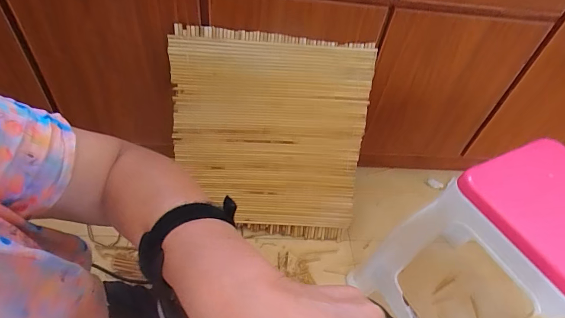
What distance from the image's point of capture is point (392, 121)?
0.96 m

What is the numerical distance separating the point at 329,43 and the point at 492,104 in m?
0.50

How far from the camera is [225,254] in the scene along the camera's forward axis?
0.22 metres

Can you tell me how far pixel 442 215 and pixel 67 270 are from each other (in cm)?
55.7

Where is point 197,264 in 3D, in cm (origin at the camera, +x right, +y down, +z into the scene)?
(-5.3, 6.5, 21.6)

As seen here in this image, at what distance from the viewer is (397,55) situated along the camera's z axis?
2.665ft

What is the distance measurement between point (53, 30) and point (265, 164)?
538 millimetres

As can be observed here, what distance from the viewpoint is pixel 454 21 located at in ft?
2.47

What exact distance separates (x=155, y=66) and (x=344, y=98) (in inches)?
17.57

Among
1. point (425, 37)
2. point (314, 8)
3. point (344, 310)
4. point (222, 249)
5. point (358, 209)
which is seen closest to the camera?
point (344, 310)

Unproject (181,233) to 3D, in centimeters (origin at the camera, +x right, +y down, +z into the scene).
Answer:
(-7.0, 5.1, 23.9)

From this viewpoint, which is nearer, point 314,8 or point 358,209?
point 314,8

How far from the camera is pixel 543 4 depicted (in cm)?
72.9

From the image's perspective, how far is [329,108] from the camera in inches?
31.86

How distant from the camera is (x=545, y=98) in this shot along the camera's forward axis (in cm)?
100.1

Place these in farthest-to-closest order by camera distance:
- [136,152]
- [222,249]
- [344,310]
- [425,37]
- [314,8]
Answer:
[425,37] → [314,8] → [136,152] → [222,249] → [344,310]

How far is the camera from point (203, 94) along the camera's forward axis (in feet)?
2.49

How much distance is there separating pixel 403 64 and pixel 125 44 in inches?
25.30

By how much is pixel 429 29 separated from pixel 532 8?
209 mm

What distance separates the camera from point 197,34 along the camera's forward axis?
2.341 ft

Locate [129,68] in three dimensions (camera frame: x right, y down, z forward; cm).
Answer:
(-35.9, -21.2, 81.4)

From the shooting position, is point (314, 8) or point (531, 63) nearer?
point (314, 8)
